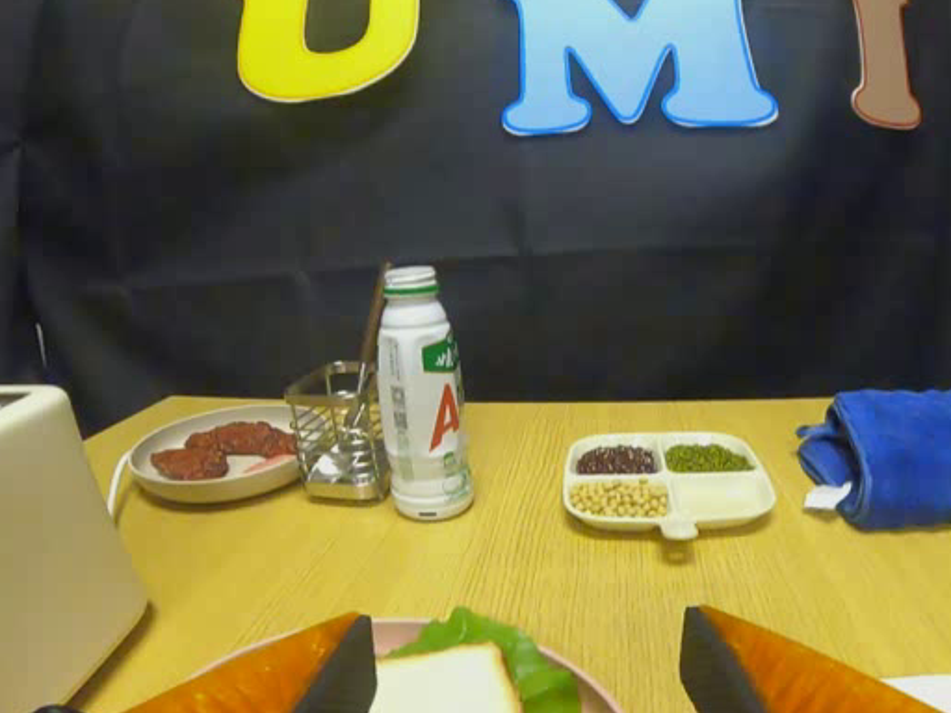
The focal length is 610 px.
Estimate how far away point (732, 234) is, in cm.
70.8
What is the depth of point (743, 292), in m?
0.726
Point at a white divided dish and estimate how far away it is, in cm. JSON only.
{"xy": [712, 496], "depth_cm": 43.2}
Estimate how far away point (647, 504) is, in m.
0.433
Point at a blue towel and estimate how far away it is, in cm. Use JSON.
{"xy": [935, 450], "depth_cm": 37.3}
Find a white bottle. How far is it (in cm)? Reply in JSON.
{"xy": [422, 394], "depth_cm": 41.8}
